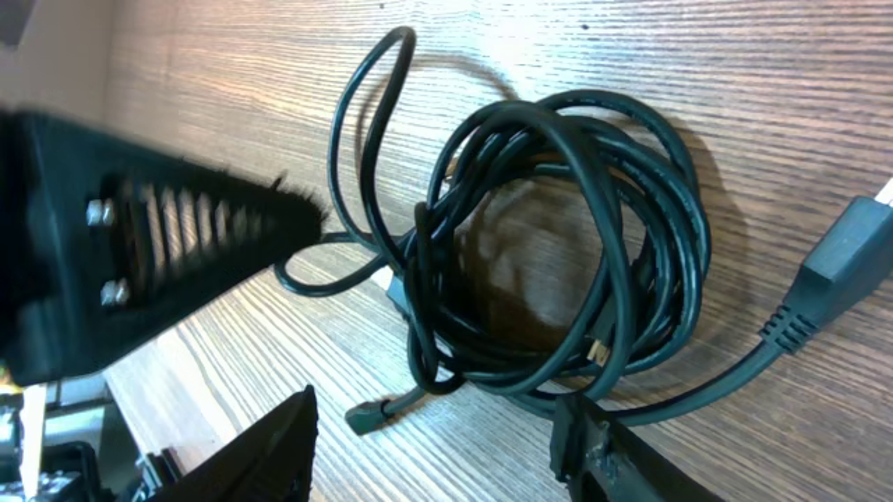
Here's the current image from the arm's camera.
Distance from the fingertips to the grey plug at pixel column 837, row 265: 0.096 meters.
